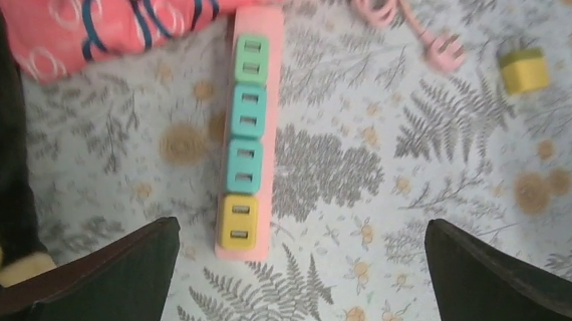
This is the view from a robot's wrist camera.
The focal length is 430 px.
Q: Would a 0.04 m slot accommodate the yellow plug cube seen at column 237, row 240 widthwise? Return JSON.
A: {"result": true}
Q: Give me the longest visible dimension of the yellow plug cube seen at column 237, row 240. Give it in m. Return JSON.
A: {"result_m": 0.040}
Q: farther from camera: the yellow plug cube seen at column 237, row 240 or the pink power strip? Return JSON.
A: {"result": "pink power strip"}
